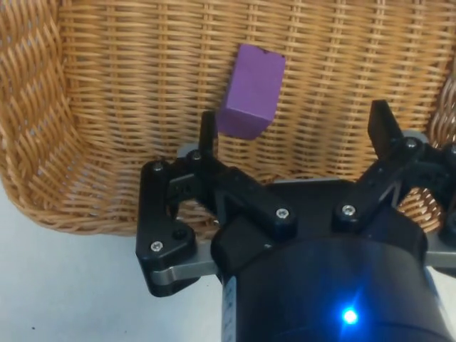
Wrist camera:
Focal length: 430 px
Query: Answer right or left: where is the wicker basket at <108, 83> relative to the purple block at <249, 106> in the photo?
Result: left
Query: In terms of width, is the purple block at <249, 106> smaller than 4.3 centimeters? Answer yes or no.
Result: yes
